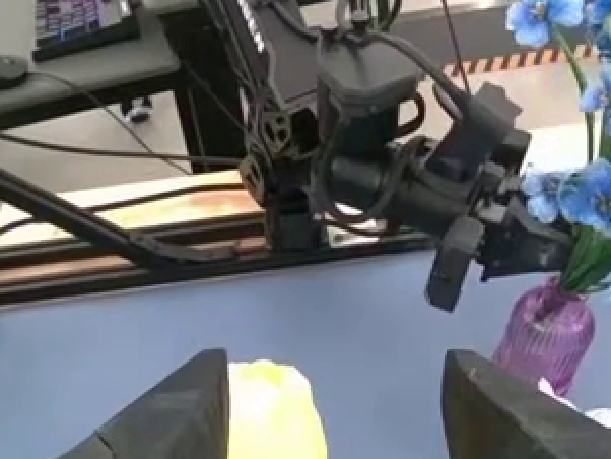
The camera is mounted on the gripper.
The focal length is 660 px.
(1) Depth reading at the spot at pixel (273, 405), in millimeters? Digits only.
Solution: 192
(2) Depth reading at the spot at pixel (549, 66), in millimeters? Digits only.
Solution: 2540
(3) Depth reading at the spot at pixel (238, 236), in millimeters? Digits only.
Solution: 712
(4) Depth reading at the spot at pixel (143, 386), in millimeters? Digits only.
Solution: 590
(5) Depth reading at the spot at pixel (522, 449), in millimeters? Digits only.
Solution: 75
